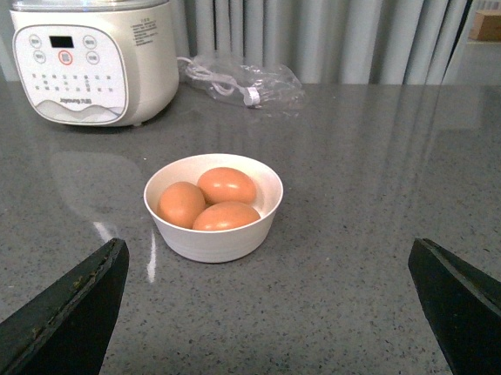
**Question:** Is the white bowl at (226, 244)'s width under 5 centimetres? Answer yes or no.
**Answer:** No.

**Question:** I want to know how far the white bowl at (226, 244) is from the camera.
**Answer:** That's 266 millimetres.

